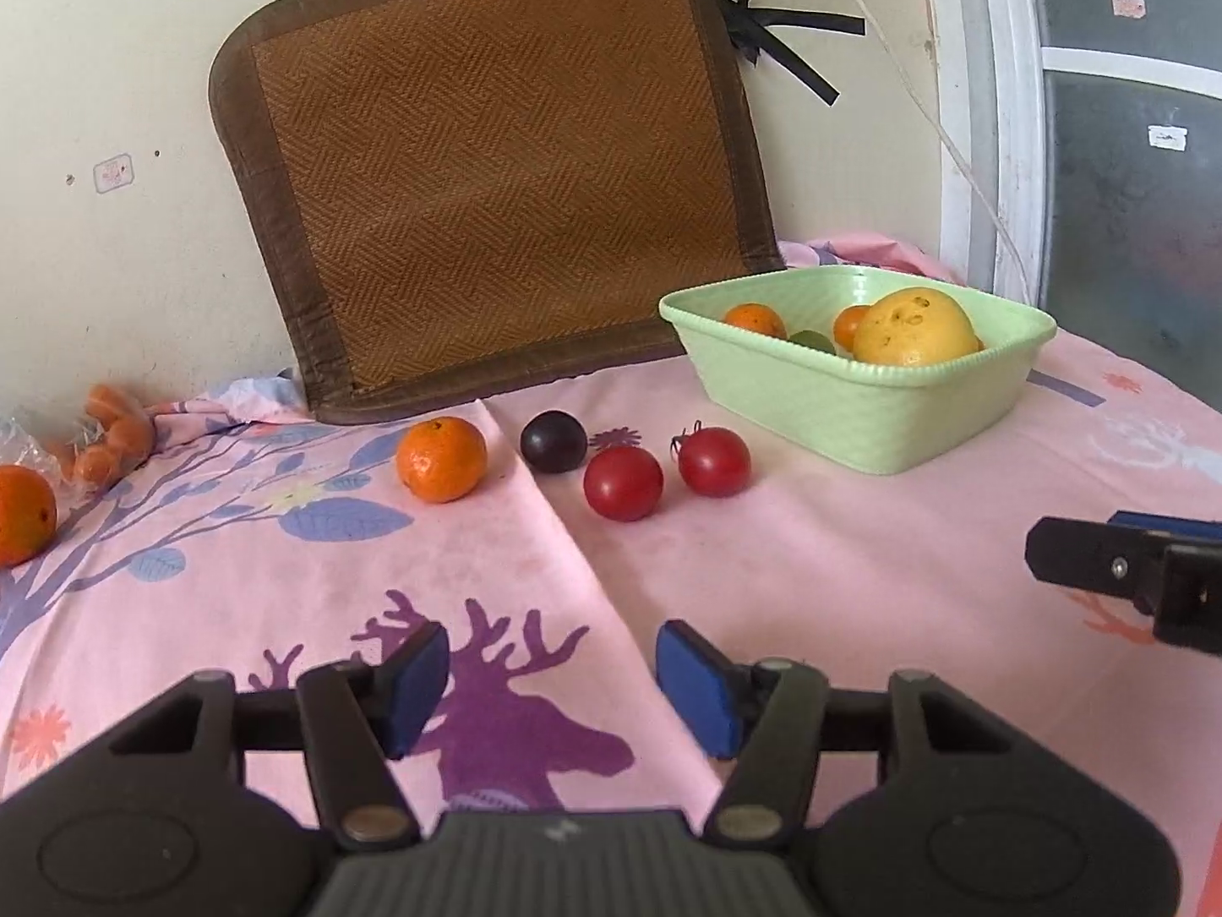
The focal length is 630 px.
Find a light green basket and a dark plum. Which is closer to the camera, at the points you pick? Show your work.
Light green basket: at (868, 413), depth ≈ 22.4 cm
Dark plum: at (553, 439), depth ≈ 27.5 cm
Comparison: 22.4 < 27.5
Closer to the camera: light green basket
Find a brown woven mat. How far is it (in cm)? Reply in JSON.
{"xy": [488, 177], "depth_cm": 41.2}
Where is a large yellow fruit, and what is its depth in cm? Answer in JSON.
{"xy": [916, 326], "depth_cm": 24.7}
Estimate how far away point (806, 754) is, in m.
0.072
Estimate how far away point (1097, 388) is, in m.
0.289
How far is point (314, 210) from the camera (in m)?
0.396
